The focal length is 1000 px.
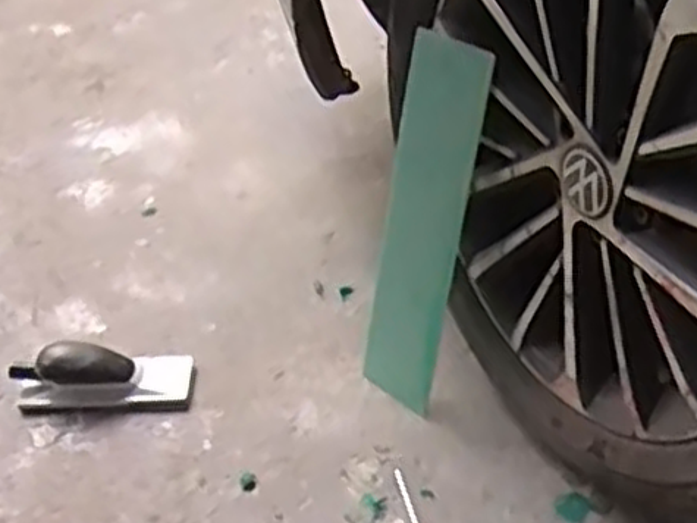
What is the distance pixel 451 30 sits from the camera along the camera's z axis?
0.942m

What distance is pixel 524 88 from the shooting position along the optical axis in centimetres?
90.1

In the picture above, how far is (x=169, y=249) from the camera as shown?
1.341 meters

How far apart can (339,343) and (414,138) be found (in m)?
0.292

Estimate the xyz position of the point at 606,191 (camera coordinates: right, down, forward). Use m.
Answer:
(0.216, -0.058, 0.849)

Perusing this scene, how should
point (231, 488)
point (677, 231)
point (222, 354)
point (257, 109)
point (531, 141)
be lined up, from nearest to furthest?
point (677, 231), point (531, 141), point (231, 488), point (222, 354), point (257, 109)

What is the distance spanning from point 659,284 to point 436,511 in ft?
1.058

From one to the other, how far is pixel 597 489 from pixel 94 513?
499mm

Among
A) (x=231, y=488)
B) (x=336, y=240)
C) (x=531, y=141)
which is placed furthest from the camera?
(x=336, y=240)

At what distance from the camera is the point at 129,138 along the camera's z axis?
1.593 m

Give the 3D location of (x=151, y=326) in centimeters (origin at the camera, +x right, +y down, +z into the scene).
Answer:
(-24.1, 8.0, 122.3)

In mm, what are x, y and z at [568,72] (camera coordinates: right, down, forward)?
(178, -153, 828)

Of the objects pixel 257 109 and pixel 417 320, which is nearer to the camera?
pixel 417 320

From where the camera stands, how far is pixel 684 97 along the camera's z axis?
74.0 centimetres

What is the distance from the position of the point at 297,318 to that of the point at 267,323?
0.043 meters

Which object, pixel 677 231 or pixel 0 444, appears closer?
pixel 677 231

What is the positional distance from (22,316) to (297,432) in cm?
39.8

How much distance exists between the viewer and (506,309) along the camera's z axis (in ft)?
3.321

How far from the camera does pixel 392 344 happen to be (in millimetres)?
1108

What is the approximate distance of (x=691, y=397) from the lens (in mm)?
810

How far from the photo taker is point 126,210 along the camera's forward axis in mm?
1397

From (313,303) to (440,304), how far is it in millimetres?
225
